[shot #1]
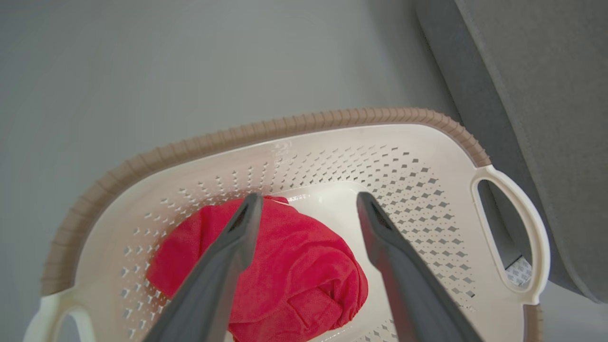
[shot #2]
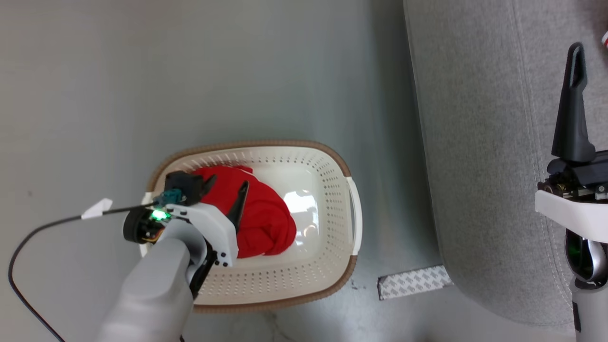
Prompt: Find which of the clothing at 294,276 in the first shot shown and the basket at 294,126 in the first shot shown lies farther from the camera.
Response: The clothing.

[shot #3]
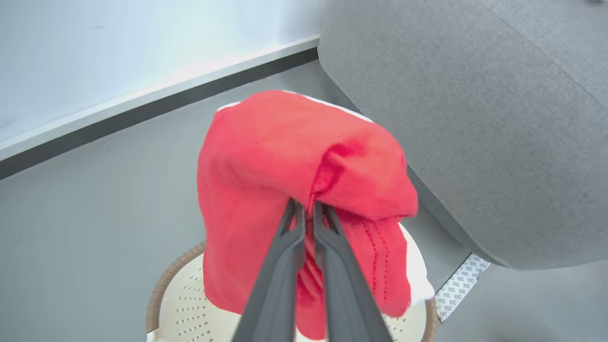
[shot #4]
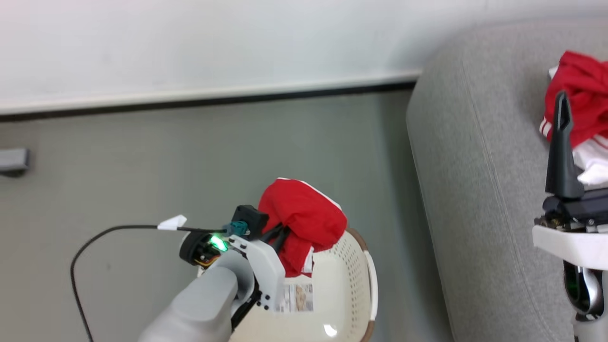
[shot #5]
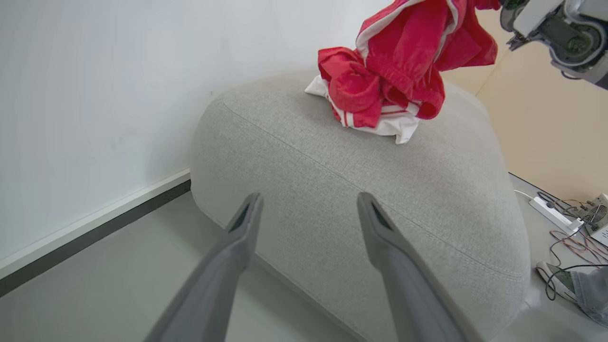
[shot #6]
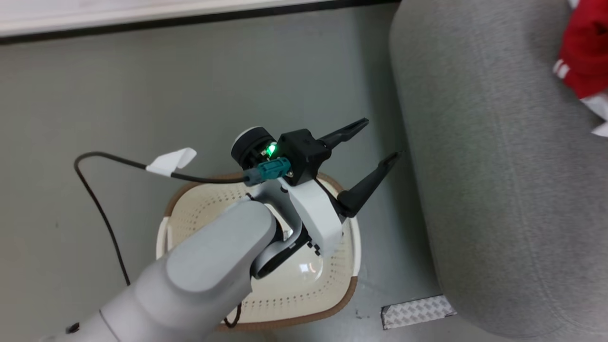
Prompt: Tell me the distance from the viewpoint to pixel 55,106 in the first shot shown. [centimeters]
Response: 23.8 cm.

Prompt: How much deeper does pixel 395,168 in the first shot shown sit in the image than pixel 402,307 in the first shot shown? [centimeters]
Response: 18.5 cm.

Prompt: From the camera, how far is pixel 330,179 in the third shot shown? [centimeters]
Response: 9.5 cm.

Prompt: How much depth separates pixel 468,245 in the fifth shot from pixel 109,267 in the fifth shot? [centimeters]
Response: 15.4 cm.

